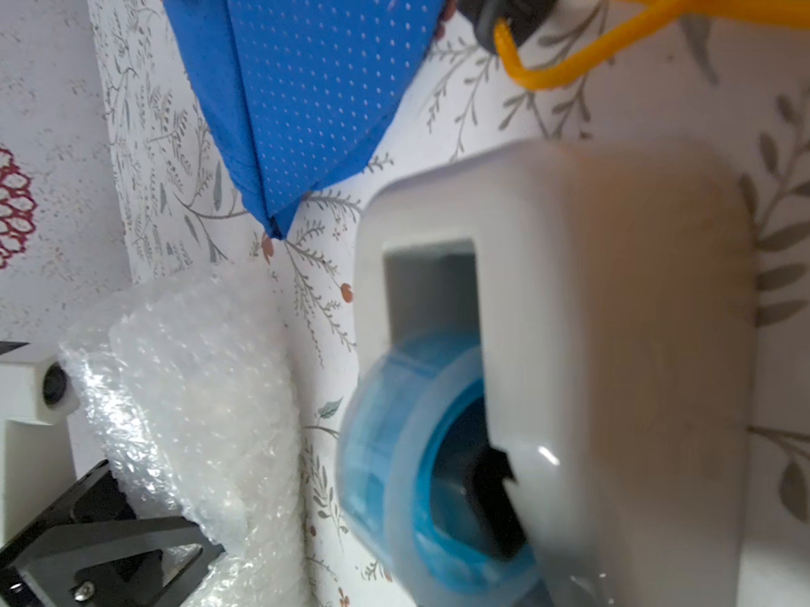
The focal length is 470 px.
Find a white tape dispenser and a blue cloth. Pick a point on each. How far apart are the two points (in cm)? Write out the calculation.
White tape dispenser: at (542, 462), depth ≈ 6.2 cm
Blue cloth: at (301, 26), depth ≈ 13.6 cm
Difference in the image plane ≈ 11.6 cm
Depth difference = 13.6 − 6.2 = 7.4 cm
Straight-line distance = √(difference in the image plane² + depth difference²) = √(11.6² + 7.4²) = 13.8 cm
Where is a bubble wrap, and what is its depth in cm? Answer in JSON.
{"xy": [176, 361], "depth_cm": 17.5}
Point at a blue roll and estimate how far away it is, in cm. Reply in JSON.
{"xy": [412, 431], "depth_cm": 6.7}
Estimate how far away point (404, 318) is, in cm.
8.2
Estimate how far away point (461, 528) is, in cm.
7.0
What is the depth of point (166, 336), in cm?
17.2
